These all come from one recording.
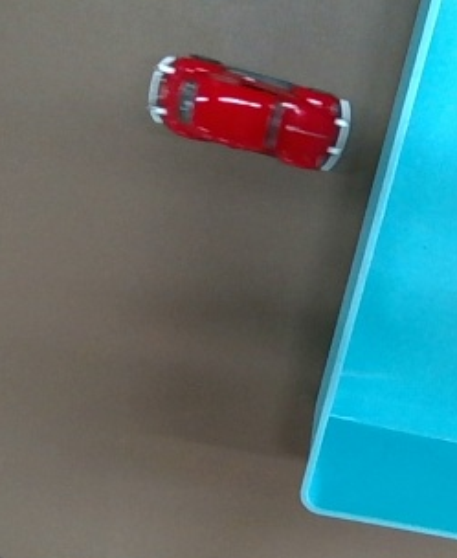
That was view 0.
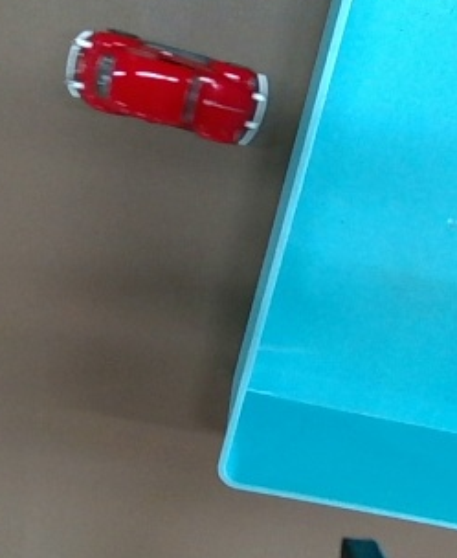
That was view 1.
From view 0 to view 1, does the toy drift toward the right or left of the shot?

left

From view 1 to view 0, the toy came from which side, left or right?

left

